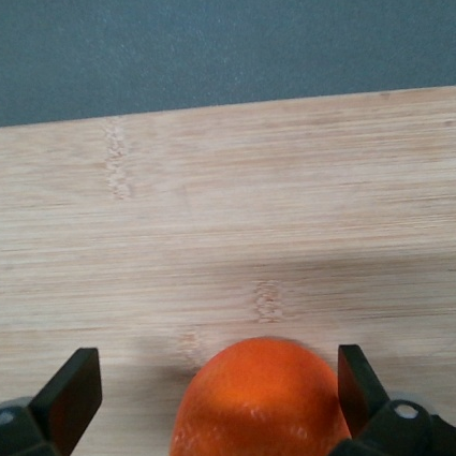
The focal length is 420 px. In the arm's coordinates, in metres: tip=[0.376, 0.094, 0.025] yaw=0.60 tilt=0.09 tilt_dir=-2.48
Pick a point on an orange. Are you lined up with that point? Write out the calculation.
Orange: pixel (259, 410)
Where the gripper would land: (220, 374)
Gap right in the image ≈ 0.016 m
Gap up in the image ≈ -0.003 m
Image right, in the arm's axes = (cos(yaw), sin(yaw)) = (cos(0.60), sin(0.60)) = (0.825, 0.565)
Image up, in the arm's axes = (-sin(yaw), cos(yaw)) = (-0.565, 0.825)
Move = gap right × image right + gap up × image up = 0.016 × (0.825, 0.565) + (-0.003) × (-0.565, 0.825) = (0.015, 0.007) m
Goal = tip + move = (0.376, 0.094) + (0.015, 0.007) = (0.391, 0.101) m
Length of the move = √(0.015² + 0.007²) = 0.017 m
Lined up (within 0.02 m)? 0.017 < 0.02, so yes
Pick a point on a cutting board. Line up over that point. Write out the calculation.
Cutting board: pixel (405, 223)
Where the gripper would land: (220, 374)
Gap right in the image ≈ 0.074 m
Gap up in the image ≈ 0.057 m
Image right, in the arm's axes = (cos(yaw), sin(yaw)) = (cos(0.60), sin(0.60)) = (0.825, 0.565)
Image up, in the arm's axes = (-sin(yaw), cos(yaw)) = (-0.565, 0.825)
Move = gap right × image right + gap up × image up = 0.074 × (0.825, 0.565) + 0.057 × (-0.565, 0.825) = (0.029, 0.089) m
Goal = tip + move = (0.376, 0.094) + (0.029, 0.089) = (0.405, 0.183) m
Length of the move = √(0.029² + 0.089²) = 0.094 m
Lined up before moving (within 0.02 m)? 0.094 ≥ 0.02, so no
